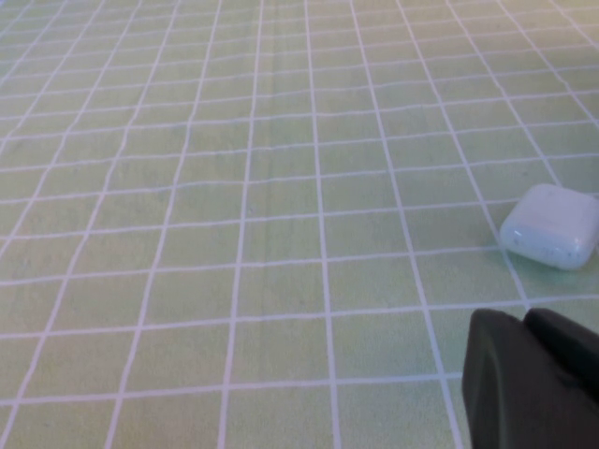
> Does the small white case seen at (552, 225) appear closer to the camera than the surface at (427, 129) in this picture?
yes
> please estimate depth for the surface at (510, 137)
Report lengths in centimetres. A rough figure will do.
39 cm
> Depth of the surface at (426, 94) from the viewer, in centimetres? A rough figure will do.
44 cm
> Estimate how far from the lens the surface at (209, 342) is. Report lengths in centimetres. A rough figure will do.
28 cm
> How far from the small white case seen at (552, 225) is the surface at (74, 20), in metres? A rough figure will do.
0.57 m
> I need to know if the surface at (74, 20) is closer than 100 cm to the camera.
yes
